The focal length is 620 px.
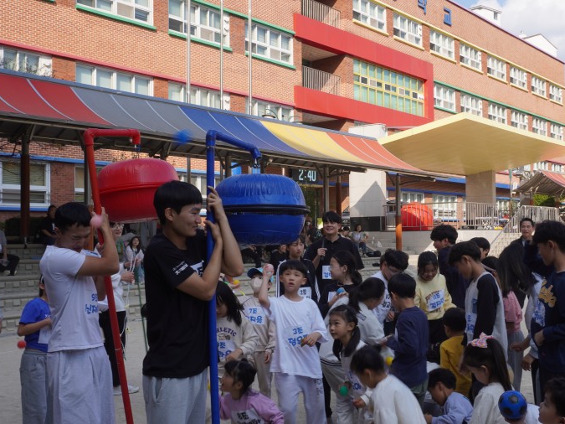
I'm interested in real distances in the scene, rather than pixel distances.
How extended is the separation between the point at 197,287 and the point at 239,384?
206 cm

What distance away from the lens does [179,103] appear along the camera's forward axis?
658 inches

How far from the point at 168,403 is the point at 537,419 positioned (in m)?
2.52

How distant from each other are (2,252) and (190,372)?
1295cm

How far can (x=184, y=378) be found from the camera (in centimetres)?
319

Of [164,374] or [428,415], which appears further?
[428,415]

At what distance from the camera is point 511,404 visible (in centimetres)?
371

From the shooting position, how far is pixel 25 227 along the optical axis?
1708 centimetres

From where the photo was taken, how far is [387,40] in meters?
36.0

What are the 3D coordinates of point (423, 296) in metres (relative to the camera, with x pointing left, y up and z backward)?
(-1.43, -0.85, -6.17)

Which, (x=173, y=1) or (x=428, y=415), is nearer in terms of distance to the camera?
(x=428, y=415)

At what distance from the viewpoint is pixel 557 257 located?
4434 mm

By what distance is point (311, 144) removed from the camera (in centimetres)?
1887

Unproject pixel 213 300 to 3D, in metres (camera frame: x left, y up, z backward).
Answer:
(0.36, -0.46, -3.26)

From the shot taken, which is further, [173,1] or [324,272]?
[173,1]

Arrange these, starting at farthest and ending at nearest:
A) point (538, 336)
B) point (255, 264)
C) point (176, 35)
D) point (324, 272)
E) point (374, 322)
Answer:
point (176, 35), point (255, 264), point (324, 272), point (374, 322), point (538, 336)

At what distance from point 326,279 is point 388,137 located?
1754 centimetres

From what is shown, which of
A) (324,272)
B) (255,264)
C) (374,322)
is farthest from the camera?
(255,264)

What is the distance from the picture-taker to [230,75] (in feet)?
90.6

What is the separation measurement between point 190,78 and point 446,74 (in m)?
21.3

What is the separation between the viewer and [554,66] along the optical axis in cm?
5398

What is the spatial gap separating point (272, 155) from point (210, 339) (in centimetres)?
1305

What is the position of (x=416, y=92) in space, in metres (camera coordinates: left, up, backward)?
(-8.31, 7.40, -37.91)
